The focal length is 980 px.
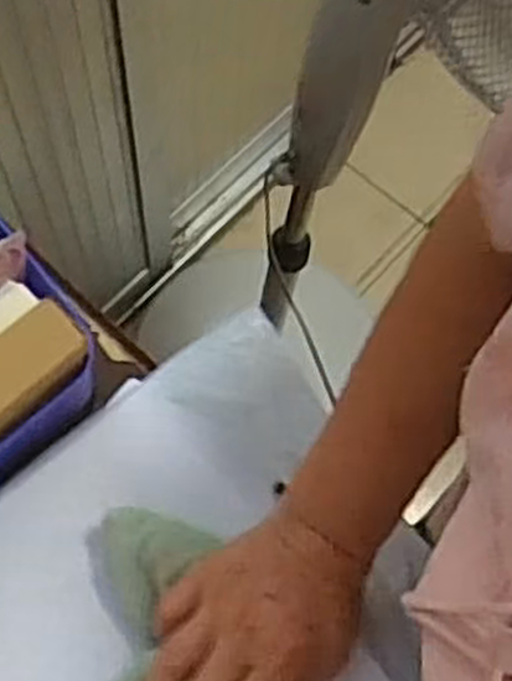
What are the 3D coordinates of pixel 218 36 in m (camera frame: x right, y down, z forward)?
(-0.057, -0.464, 1.451)

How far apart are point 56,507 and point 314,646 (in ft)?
0.581

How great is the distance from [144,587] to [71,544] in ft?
0.189

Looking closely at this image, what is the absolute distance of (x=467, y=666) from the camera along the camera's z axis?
390 millimetres

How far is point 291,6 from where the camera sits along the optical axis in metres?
1.456

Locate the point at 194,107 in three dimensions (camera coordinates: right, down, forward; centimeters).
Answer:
(-10.2, -38.4, 157.3)

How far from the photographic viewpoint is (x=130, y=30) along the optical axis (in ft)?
4.380

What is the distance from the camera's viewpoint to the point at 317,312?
5.208 ft

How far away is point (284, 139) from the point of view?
5.200 feet

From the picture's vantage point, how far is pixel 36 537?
0.602m

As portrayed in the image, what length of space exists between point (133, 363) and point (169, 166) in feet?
3.416

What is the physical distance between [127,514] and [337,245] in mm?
1034

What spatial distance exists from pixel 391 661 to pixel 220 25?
1.060m

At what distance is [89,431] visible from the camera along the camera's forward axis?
0.626 meters

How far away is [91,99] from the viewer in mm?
1015

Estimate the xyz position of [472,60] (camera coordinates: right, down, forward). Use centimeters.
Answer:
(15.0, -19.5, 67.0)

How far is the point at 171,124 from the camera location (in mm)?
1585
